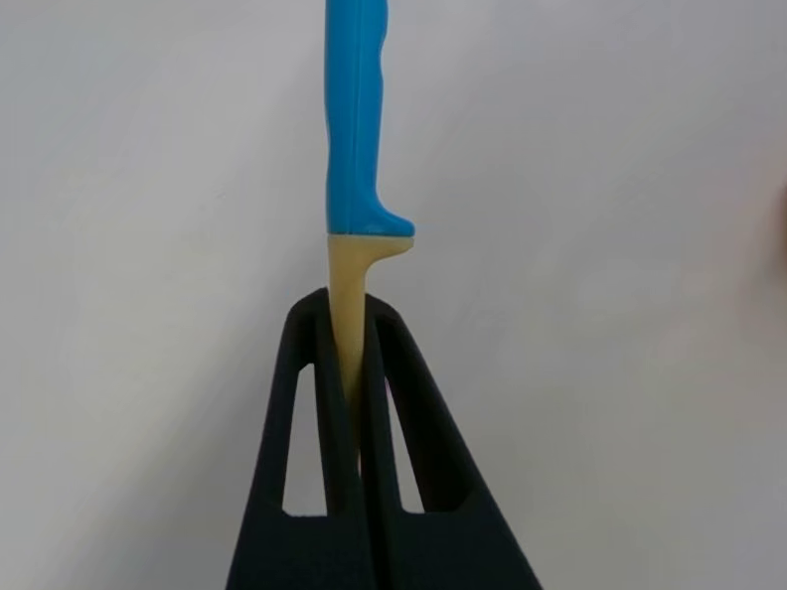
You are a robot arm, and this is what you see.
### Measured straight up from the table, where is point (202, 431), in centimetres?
It's 0.0 cm up.

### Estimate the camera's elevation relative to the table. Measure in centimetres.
The camera is at 19.5 cm.

